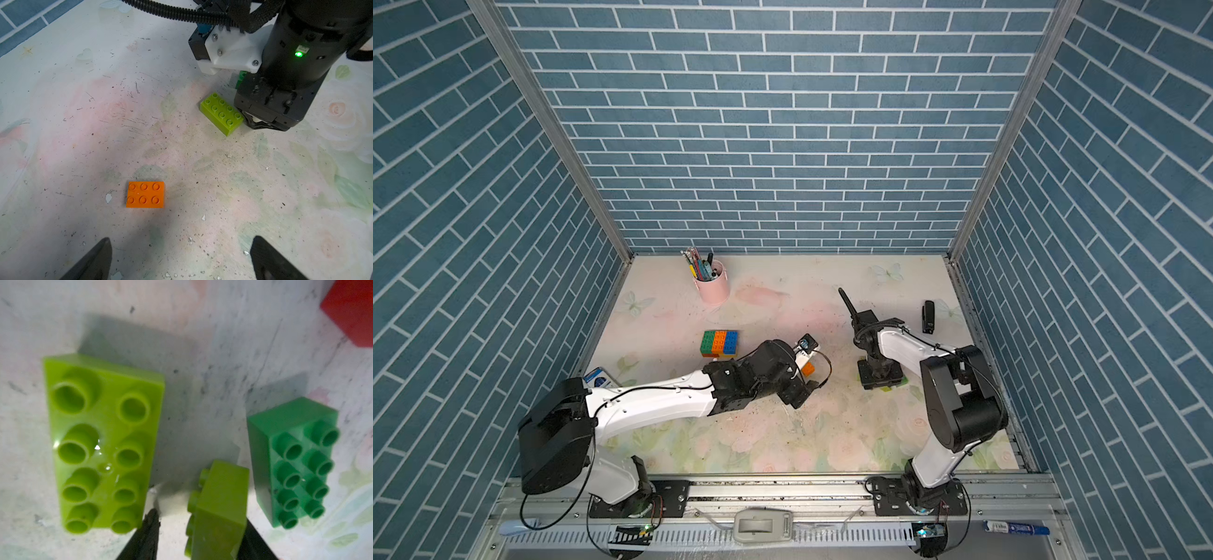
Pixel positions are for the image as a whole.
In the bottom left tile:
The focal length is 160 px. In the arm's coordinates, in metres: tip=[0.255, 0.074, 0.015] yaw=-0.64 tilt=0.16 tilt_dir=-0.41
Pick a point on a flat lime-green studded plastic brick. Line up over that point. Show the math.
Flat lime-green studded plastic brick: pixel (103, 442)
Going straight down, the gripper lands at: (190, 506)
Error right in the image ~ -0.033 m
Error up in the image ~ 0.058 m
Image right, in the arm's axes = (cos(yaw), sin(yaw)) = (cos(-0.64), sin(-0.64)) = (0.802, -0.597)
Image up, in the arm's axes = (-sin(yaw), cos(yaw)) = (0.597, 0.802)
Move = error right * image right + error up * image up = -0.033 * (0.802, -0.597) + 0.058 * (0.597, 0.802) = (0.008, 0.066) m
New position = tip + move = (0.255, 0.074) + (0.008, 0.066) = (0.263, 0.140) m
Distance to move = sqrt(0.008**2 + 0.066**2) = 0.066 m
Lined up already (within 0.02 m)? 0.066 >= 0.02, so no
